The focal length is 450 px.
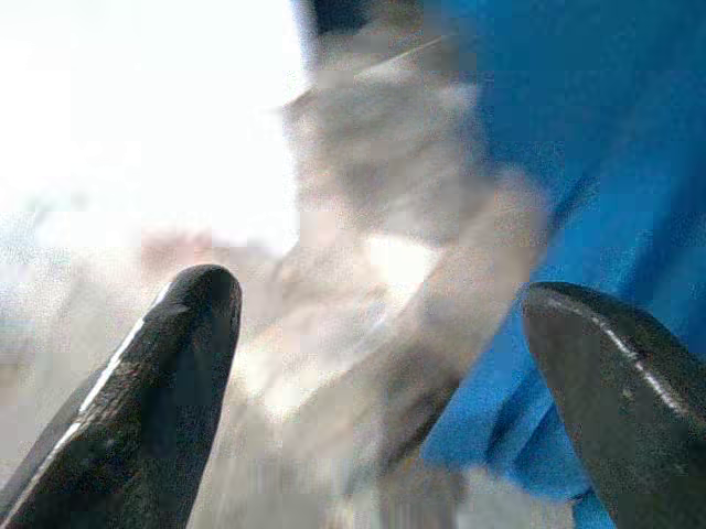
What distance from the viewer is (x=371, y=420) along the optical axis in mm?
701

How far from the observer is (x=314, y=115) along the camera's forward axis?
0.99m

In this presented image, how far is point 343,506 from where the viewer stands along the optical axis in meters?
0.65

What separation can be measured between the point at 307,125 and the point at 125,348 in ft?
3.19

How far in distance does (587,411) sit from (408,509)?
652 millimetres

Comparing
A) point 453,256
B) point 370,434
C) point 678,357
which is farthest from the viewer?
point 453,256

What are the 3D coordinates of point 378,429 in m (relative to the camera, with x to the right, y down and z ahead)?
(0.036, 0.258, 0.694)

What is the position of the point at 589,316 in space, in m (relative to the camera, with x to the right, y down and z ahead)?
(0.041, 0.009, 0.077)

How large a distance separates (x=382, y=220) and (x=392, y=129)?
0.23m

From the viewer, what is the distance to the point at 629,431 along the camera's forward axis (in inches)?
2.67

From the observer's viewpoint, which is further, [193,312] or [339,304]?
[339,304]

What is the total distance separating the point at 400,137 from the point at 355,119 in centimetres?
11.1

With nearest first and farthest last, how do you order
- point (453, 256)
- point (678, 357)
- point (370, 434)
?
point (678, 357)
point (370, 434)
point (453, 256)

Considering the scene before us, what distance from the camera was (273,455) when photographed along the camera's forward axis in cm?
67.6

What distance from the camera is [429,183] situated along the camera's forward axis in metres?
0.91

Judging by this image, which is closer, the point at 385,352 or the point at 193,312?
the point at 193,312

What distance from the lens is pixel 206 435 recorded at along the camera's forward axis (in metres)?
0.08

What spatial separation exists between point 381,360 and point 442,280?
191mm

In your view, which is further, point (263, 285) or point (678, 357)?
point (263, 285)

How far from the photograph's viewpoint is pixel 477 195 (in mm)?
894

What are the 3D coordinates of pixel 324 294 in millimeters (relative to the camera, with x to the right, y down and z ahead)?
(-56, 55, 801)

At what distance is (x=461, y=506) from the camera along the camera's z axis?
64.1cm

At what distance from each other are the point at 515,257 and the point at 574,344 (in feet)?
2.63
